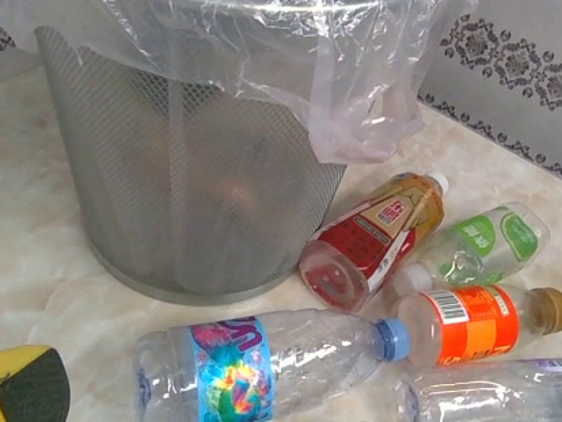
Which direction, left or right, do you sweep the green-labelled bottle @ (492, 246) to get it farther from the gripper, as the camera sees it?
right
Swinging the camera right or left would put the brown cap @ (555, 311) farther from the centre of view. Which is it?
left
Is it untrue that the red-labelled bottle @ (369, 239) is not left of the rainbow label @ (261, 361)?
no
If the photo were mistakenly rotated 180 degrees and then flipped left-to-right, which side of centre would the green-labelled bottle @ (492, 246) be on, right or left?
right
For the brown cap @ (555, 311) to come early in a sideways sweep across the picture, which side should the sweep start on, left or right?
right
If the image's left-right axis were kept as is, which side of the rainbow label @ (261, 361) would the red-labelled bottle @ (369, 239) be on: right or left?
right
